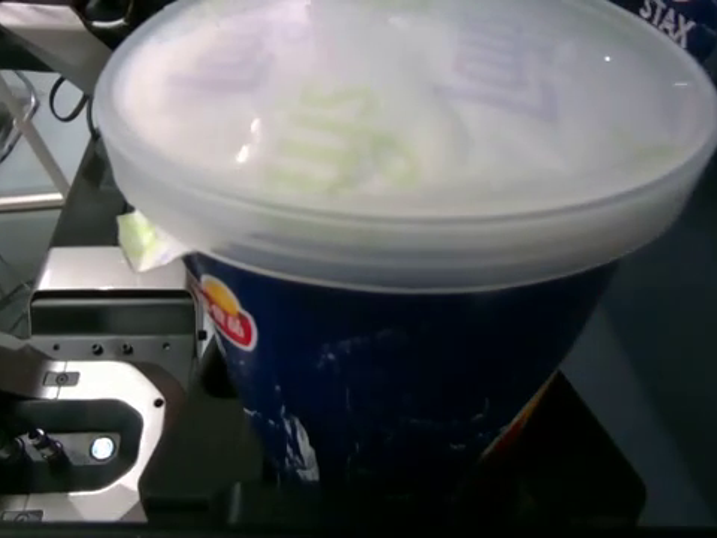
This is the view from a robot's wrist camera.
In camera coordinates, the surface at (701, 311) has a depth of 34.0 centimetres.
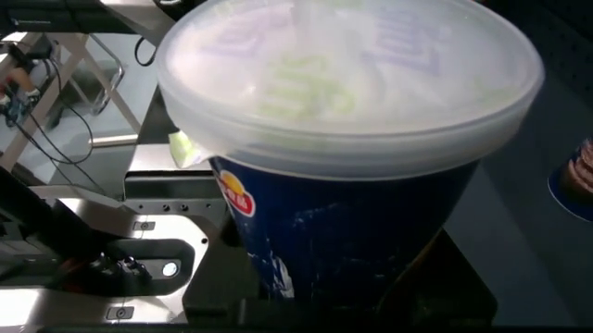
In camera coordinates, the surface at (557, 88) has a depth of 38.1 centimetres.
